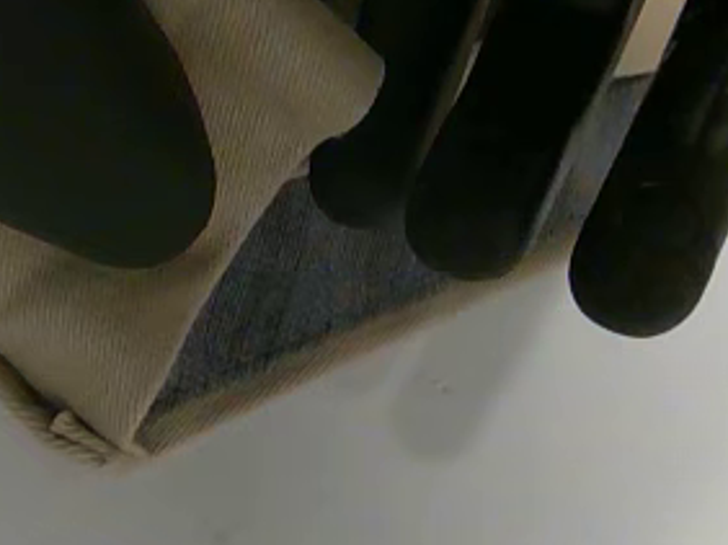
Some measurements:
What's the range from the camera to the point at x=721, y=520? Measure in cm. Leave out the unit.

16.7

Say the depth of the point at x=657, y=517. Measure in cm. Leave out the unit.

16.2

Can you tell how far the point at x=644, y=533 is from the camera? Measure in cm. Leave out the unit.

16.0

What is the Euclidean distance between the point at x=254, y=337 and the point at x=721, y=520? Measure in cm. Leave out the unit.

8.3

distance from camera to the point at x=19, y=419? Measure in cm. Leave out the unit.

12.8

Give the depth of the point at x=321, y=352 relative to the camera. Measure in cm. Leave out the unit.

14.8

